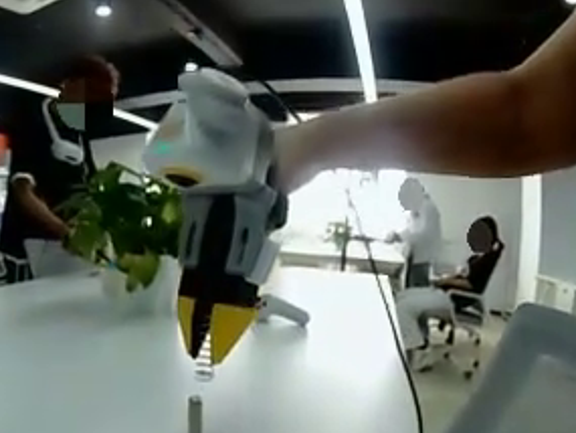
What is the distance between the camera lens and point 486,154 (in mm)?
335

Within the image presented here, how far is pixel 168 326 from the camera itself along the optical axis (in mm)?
778

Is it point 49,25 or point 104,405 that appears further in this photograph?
point 49,25

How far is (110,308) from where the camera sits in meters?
0.882

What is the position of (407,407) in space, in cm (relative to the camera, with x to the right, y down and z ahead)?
(15.0, 21.5, 46.0)

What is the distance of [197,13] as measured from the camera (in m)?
3.934

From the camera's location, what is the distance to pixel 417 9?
362.0cm

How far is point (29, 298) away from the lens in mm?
988

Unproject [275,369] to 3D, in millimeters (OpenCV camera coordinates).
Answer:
(-14, 212, 575)

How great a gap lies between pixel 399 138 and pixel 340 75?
4980 mm

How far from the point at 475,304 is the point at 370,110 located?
3.583m

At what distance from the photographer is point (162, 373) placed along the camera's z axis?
0.514m

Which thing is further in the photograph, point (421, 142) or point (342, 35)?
point (342, 35)

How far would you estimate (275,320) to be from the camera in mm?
887

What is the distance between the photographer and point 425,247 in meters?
3.770

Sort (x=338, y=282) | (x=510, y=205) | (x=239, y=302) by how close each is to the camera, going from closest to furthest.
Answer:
(x=239, y=302) → (x=338, y=282) → (x=510, y=205)

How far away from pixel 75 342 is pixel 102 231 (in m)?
0.279

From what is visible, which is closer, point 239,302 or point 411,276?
point 239,302

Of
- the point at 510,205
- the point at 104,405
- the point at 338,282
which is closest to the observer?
the point at 104,405

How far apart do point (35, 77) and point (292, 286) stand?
452.4 centimetres

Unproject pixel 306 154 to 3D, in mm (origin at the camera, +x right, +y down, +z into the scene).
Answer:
(15, -49, 336)

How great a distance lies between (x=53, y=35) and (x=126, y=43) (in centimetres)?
82.3

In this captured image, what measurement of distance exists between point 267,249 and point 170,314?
2.200 ft
